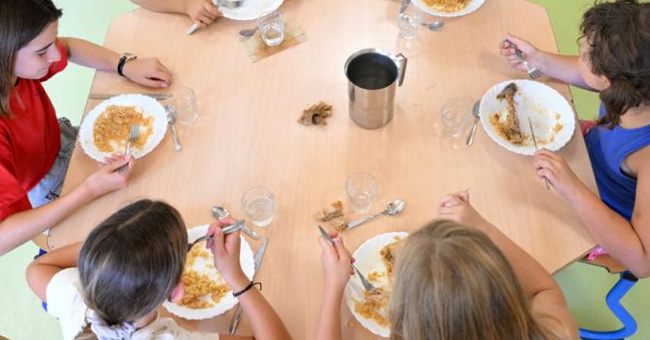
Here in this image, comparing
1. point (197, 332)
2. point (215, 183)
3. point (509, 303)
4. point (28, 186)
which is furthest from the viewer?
point (28, 186)

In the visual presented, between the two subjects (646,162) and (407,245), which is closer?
(407,245)

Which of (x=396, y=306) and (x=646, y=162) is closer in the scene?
(x=396, y=306)

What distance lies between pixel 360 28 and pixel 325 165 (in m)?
0.53

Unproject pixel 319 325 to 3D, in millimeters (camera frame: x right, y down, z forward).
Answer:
(-10, 324, 1172)

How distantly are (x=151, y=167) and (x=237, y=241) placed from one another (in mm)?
382

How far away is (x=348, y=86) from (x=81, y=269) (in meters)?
0.80

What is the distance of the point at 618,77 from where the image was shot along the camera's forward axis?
1336mm

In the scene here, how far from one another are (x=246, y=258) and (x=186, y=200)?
243 millimetres

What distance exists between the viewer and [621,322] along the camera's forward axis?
1953 mm

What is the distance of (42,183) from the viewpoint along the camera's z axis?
1.74 meters

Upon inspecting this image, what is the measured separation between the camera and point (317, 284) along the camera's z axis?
1266 mm

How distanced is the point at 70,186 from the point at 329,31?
86cm

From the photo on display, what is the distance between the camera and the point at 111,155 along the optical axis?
1458 millimetres

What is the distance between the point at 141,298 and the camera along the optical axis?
42.7 inches

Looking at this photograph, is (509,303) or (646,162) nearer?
(509,303)

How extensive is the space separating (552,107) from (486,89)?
0.19 metres

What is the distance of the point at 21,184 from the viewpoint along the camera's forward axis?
60.7 inches

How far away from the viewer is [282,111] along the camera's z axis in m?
1.54

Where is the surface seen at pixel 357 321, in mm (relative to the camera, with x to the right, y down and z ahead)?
(70, 327, 1211)

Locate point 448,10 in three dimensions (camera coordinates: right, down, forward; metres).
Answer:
(0.39, -0.51, 1.72)

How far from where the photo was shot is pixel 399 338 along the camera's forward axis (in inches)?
40.7

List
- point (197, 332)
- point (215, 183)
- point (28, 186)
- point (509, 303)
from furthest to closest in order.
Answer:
1. point (28, 186)
2. point (215, 183)
3. point (197, 332)
4. point (509, 303)
